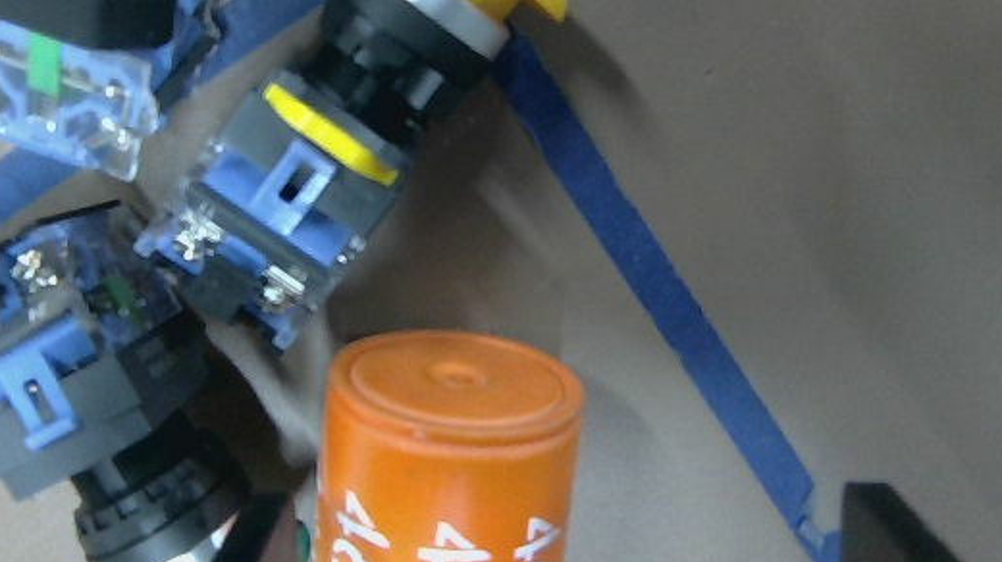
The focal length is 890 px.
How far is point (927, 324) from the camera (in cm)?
18.8
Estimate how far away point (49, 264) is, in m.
0.14
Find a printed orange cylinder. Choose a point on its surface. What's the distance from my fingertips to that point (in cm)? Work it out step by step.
Where the fingertips would meet: at (562, 508), depth ~ 16.0 cm
Printed orange cylinder: at (449, 493), depth ~ 13.5 cm
Ahead = object depth - fingertip depth = 13.5 - 16.0 = -2.5 cm
Right of the fingertips ~ -1.9 cm
Down from the fingertips ~ -1.1 cm
Distance = sqrt(ahead**2 + right**2 + down**2) = sqrt((-2.5)**2 + (-1.9)**2 + (-1.1)**2) = 3.3 cm
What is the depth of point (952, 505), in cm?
19.5
